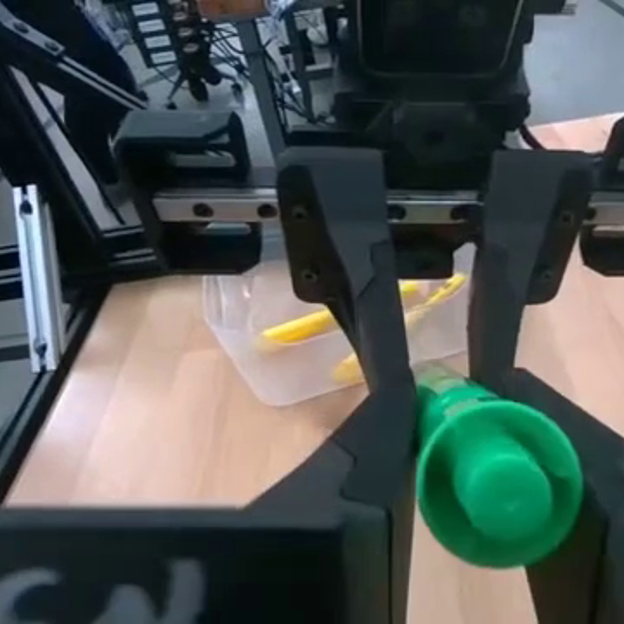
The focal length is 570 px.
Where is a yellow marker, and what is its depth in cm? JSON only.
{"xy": [345, 373], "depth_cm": 41.7}
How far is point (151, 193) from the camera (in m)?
0.173
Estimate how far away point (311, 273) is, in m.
0.181
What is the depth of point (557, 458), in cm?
6.7
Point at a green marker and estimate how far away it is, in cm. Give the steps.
Position in the image: (500, 475)
Edge pixels: (498, 566), (501, 399)
Size in pixels = sqrt((501 - 498)**2 + (566 - 399)**2) = 167 px
True size ~ 2.0 cm
Depth = focal length * true size / size in pixels = 570 * 2.0 / 167 = 6.8 cm
